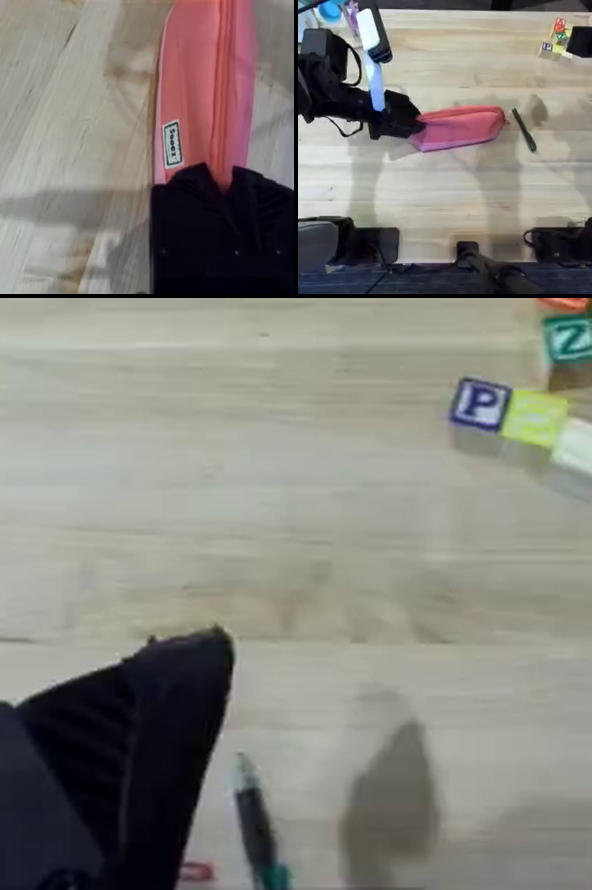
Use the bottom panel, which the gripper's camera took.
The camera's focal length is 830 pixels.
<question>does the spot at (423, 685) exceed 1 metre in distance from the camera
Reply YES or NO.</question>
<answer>NO.</answer>
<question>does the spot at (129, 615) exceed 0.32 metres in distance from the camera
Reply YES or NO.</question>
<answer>YES.</answer>
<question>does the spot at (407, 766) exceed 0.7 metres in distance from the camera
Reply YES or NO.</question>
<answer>NO.</answer>
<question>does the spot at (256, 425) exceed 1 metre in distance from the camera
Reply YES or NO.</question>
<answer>NO.</answer>
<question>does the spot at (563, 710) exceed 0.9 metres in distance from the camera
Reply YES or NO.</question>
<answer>NO.</answer>
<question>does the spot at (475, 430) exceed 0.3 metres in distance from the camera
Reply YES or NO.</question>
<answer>YES.</answer>
